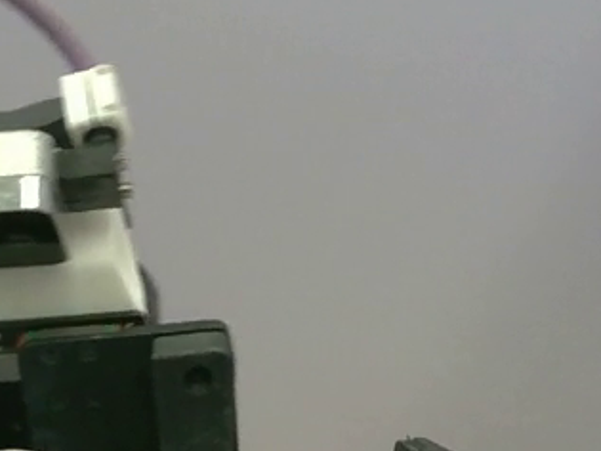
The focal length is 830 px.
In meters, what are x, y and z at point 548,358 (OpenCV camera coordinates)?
(0.229, 0.126, 0.816)

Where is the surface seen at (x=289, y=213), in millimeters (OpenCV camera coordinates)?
(-12, -10, 727)

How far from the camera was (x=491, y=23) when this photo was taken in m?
0.673

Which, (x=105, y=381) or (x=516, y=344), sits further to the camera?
(x=516, y=344)

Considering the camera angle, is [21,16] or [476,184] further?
[476,184]

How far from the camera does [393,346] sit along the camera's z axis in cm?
79.7

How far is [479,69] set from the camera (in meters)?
0.687

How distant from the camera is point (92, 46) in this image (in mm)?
648

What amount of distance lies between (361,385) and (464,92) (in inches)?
11.59

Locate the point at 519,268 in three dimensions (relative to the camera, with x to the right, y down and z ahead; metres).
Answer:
(0.191, 0.039, 0.770)

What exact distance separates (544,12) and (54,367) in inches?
21.66

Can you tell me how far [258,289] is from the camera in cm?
75.8

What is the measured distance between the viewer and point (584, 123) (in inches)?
28.16

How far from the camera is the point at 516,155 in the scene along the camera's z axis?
72.2 centimetres

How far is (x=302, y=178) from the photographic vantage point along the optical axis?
714 mm

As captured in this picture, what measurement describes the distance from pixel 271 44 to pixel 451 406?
39.8cm

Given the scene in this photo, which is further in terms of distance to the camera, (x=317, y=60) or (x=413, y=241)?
(x=413, y=241)

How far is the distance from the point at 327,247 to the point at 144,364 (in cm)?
51.5

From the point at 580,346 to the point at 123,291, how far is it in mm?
660

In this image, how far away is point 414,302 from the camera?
77.8cm

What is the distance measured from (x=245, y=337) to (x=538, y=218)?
11.01 inches

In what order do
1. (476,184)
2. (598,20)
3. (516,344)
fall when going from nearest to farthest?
(598,20), (476,184), (516,344)

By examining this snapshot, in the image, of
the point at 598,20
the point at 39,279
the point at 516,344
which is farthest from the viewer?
the point at 516,344
